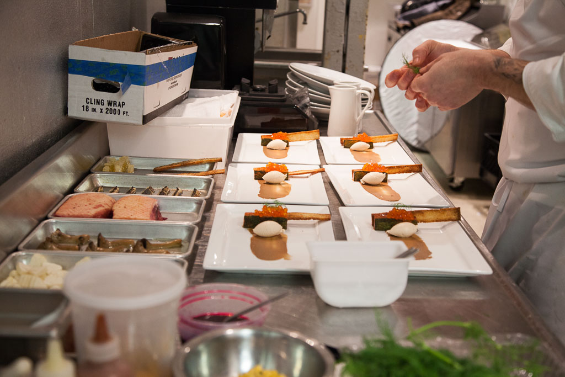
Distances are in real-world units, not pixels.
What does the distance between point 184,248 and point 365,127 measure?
140 centimetres

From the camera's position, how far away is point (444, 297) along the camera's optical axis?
42.4 inches

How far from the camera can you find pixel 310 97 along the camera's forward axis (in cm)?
236

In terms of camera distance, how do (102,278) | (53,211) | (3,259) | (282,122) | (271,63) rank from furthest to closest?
(271,63) > (282,122) > (53,211) > (3,259) > (102,278)

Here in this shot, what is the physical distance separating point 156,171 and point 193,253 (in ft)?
1.83

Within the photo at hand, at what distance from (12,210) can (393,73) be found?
120 centimetres

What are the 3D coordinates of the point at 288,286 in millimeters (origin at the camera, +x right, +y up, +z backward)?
(12, -204, -1093)

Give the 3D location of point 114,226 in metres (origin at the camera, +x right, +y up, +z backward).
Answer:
(-0.40, -0.09, -1.25)

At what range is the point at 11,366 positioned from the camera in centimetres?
67

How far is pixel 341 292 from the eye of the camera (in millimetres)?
988

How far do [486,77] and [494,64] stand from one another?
4cm

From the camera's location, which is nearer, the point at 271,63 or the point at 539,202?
the point at 539,202

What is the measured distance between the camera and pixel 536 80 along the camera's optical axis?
1225 mm

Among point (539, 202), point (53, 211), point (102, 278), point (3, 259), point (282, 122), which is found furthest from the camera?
point (282, 122)

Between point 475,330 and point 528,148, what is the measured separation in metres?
0.90

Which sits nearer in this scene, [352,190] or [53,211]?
[53,211]

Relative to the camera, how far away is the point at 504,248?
165 centimetres

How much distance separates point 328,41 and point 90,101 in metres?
1.55

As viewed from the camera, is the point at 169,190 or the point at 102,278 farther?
the point at 169,190

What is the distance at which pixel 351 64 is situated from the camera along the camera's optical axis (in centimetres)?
283

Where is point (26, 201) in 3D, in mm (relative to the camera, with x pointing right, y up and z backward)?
(-587, -30, -1201)

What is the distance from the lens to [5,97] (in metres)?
1.23

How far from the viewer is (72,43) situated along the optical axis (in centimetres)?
163
